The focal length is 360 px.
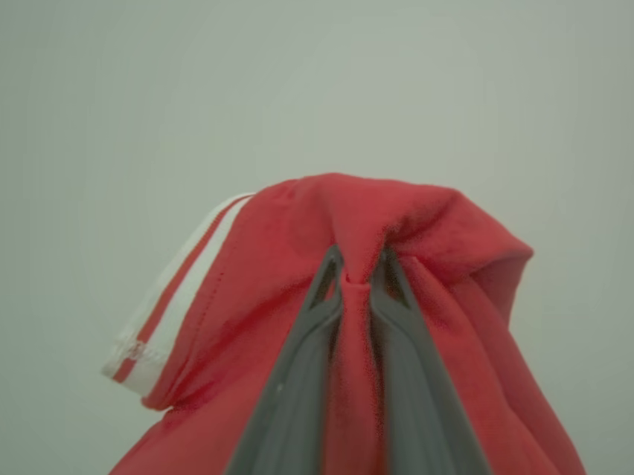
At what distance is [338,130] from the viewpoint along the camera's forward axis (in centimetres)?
42.0

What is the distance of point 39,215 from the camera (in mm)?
415

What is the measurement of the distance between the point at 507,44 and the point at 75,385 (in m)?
0.640

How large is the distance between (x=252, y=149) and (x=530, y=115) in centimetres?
34.1

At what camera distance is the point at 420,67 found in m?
0.419

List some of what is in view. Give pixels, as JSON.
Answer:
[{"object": "garment", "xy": [396, 230]}]

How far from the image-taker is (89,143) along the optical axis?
1.363ft

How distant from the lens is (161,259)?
1.371ft

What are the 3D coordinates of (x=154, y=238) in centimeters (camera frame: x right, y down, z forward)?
(-18.0, 0.2, 41.8)

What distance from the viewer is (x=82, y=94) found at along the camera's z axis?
41.4 centimetres

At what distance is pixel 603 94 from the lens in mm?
424

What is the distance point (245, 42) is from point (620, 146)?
0.483 metres

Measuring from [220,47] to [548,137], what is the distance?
0.407 m

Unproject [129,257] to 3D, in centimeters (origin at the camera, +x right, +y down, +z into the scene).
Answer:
(-20.7, 2.2, 41.8)

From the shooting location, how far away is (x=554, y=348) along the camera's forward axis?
42.5cm
